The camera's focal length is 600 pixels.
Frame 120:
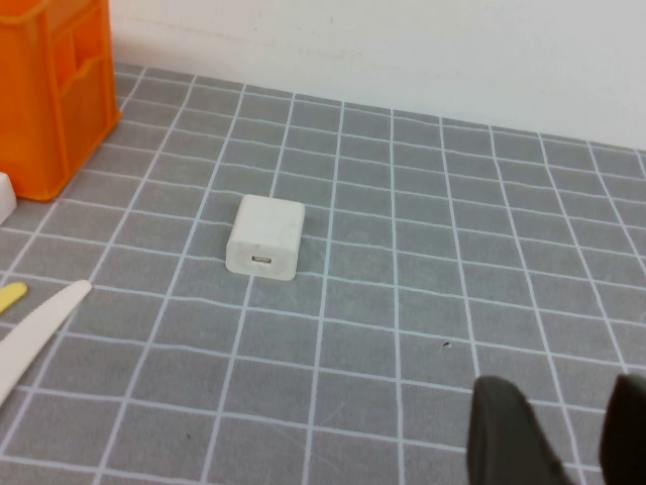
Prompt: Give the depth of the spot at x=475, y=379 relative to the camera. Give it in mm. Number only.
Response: 354

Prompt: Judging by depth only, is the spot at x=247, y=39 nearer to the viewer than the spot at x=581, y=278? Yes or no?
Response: No

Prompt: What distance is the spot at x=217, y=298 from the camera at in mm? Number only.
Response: 384

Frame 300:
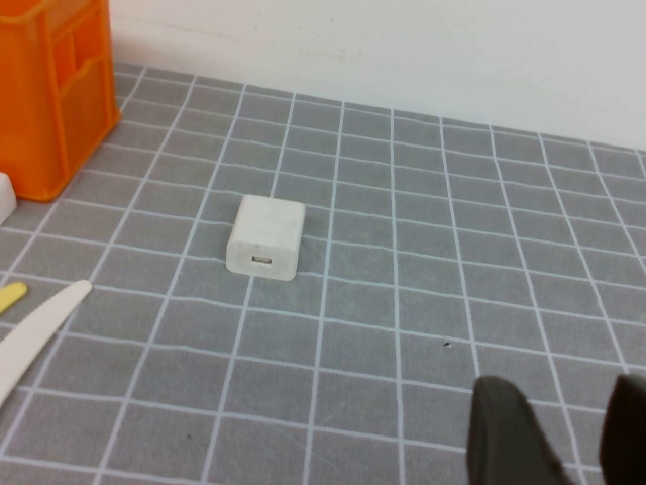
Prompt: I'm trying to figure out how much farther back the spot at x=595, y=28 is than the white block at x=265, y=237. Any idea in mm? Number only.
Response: 137

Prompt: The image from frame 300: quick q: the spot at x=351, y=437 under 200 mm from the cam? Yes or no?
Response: No

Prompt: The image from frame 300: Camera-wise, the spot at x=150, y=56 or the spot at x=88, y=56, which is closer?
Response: spot at x=88, y=56

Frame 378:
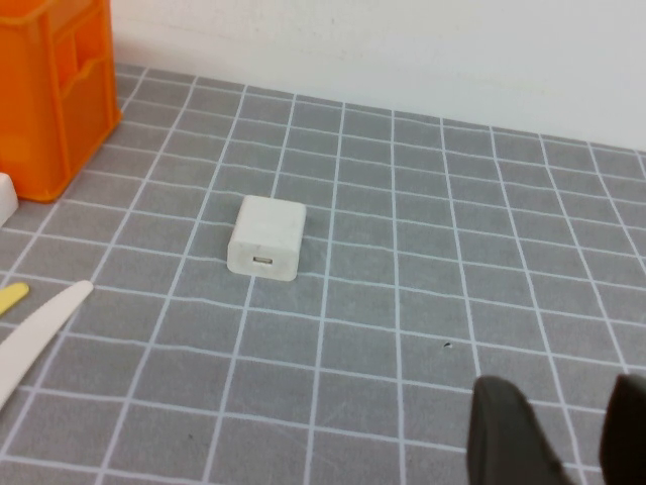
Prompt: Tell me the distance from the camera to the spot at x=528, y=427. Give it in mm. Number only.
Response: 94

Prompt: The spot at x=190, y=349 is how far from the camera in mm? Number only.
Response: 355

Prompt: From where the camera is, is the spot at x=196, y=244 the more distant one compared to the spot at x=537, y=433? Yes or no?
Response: Yes

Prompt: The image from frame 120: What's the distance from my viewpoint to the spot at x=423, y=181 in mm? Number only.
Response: 509

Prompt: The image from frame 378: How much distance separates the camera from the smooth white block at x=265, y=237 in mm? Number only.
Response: 391

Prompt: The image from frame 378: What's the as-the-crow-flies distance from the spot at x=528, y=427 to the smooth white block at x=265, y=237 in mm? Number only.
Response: 306

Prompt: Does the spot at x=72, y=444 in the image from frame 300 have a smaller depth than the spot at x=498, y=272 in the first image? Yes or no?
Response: Yes

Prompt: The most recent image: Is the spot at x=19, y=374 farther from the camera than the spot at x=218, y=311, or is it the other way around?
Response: spot at x=218, y=311

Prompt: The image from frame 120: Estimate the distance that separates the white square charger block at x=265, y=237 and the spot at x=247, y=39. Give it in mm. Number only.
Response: 260

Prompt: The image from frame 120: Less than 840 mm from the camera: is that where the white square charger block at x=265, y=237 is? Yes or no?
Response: Yes

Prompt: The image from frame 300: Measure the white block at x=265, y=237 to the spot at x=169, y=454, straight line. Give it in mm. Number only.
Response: 144

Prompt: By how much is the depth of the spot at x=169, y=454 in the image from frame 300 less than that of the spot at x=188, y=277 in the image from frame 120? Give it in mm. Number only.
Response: 89

